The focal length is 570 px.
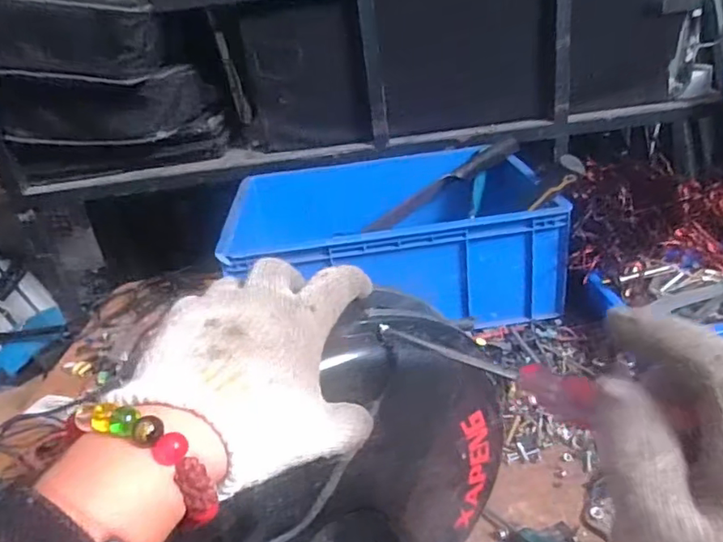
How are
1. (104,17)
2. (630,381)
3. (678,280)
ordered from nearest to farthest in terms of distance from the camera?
(630,381)
(678,280)
(104,17)

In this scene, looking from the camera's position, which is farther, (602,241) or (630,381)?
(602,241)

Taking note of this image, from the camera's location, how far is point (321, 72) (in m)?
1.135

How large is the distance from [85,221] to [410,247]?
4.251ft

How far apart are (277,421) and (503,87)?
1.041 meters

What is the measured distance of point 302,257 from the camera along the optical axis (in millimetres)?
759

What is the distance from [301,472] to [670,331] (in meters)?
0.223

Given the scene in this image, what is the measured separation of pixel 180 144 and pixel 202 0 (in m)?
0.275

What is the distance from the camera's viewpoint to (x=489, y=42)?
1.121 m

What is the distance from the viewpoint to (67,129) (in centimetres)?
114.4

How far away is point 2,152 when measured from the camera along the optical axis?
3.783 ft

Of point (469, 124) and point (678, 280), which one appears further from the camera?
point (469, 124)

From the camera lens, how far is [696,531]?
0.613 ft

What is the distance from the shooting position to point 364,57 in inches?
43.39

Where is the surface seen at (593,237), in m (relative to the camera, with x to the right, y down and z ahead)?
(0.322, -0.047, 0.778)

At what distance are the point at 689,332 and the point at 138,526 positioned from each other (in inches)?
8.52

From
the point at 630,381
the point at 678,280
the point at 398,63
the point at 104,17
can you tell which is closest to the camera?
the point at 630,381

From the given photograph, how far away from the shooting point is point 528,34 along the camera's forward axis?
43.59 inches

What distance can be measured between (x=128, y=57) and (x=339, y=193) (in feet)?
1.438

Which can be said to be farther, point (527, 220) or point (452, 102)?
point (452, 102)

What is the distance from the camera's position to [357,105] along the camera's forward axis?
3.768 feet

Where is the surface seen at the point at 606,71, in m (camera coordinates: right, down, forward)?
(0.521, -0.423, 1.186)

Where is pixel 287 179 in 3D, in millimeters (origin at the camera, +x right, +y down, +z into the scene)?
(-134, -167, 1055)
